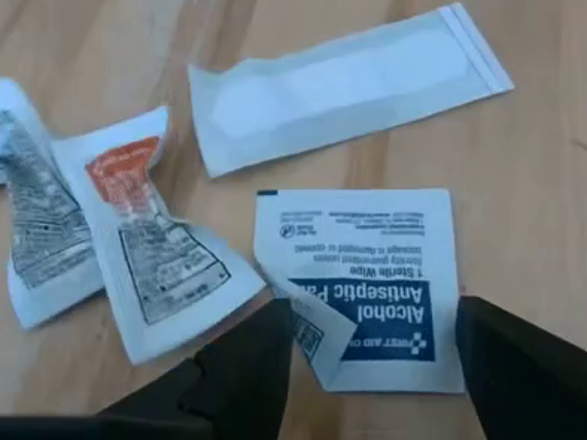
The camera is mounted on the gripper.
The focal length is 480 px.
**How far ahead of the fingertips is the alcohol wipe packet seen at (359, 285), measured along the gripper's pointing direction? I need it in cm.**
0.7 centimeters

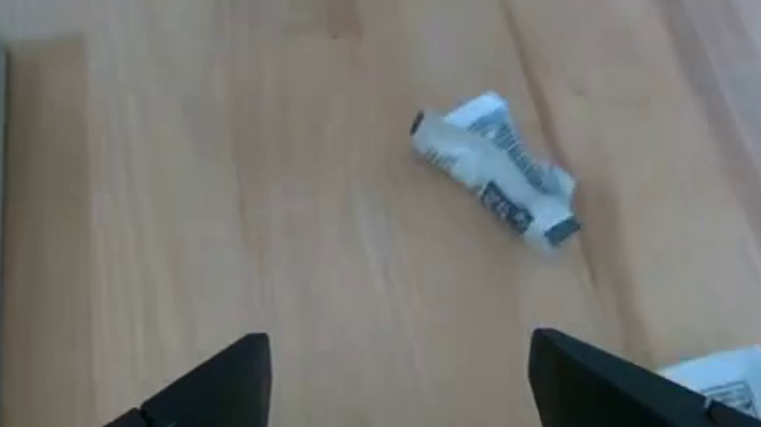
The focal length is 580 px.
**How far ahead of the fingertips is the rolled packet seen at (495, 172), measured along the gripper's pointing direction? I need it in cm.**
6.4 centimeters

